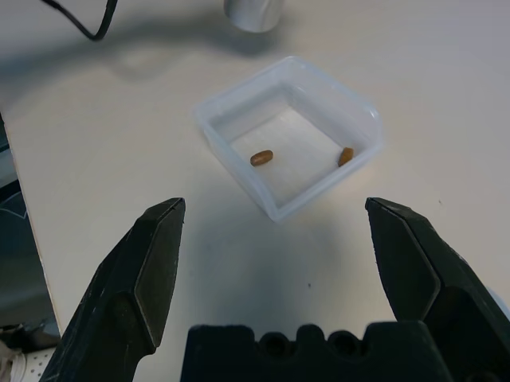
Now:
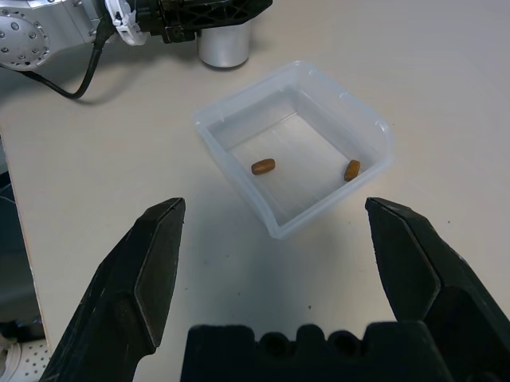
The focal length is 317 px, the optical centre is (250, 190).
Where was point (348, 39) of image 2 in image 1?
[338, 36]
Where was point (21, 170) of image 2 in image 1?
[29, 170]
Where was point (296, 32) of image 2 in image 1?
[288, 31]
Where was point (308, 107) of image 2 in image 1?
[302, 101]
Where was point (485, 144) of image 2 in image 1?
[471, 128]
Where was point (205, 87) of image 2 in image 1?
[203, 86]
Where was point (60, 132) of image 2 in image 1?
[65, 133]
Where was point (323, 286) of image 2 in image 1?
[321, 264]
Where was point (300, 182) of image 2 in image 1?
[296, 170]
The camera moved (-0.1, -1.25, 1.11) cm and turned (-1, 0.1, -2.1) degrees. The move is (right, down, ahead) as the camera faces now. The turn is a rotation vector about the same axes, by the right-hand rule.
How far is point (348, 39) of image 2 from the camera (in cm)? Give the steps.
In image 1: (338, 36)
Lens distortion: small
Without the rotation = (338, 36) rotated by (1, -0.1, 2.1) degrees = (344, 33)
Disparity in y = 33 - 39 = -6 px, too small to triangulate
Estimated depth ≈ 33.3 cm
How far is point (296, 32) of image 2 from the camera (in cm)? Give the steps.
In image 1: (288, 31)
Lens distortion: small
Without the rotation = (288, 31) rotated by (1, -0.1, 2.1) degrees = (294, 26)
Disparity in y = 26 - 32 = -6 px, too small to triangulate
Estimated depth ≈ 35.3 cm
